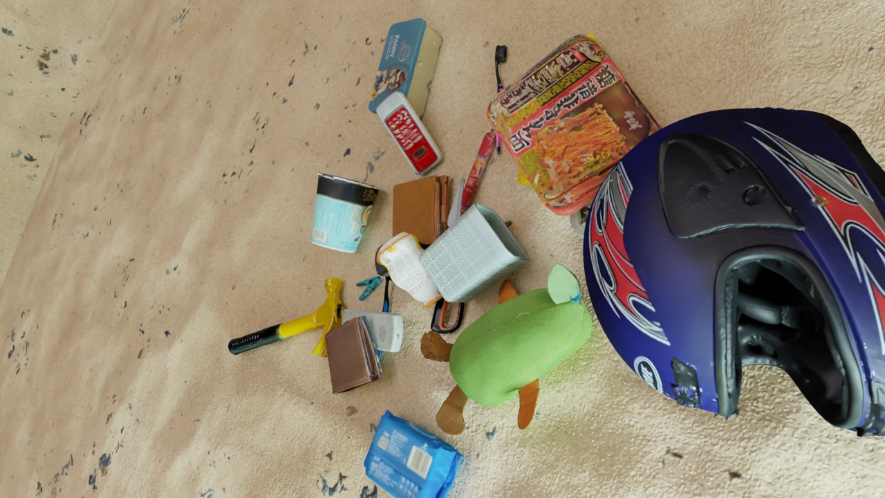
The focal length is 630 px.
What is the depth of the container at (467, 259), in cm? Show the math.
Edges: (432, 281), (507, 227)
Physical size ≈ 12.5 cm
Apparent size = √((507 − 432)² + (281 − 227)²) = 92 px
Distance from the camera = focal length × physical size ÷ apparent size = 630 × 12.5 ÷ 92 = 85.6 cm
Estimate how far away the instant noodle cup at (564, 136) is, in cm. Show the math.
Edges: (519, 176), (632, 89)
Physical size ≈ 18.0 cm
Apparent size = √((632 − 519)² + (176 − 89)²) = 143 px
Distance from the camera = focal length × physical size ÷ apparent size = 630 × 18.0 ÷ 143 = 79.3 cm
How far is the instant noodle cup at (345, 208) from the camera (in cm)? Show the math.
Edges: (349, 179), (332, 249)
Physical size ≈ 12.3 cm
Apparent size = √((349 − 332)² + (249 − 179)²) = 72 px
Distance from the camera = focal length × physical size ÷ apparent size = 630 × 12.3 ÷ 72 = 107.6 cm
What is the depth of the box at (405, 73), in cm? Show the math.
Edges: (399, 22), (374, 113)
Physical size ≈ 16.2 cm
Apparent size = √((399 − 374)² + (113 − 22)²) = 94 px
Distance from the camera = focal length × physical size ÷ apparent size = 630 × 16.2 ÷ 94 = 108.6 cm
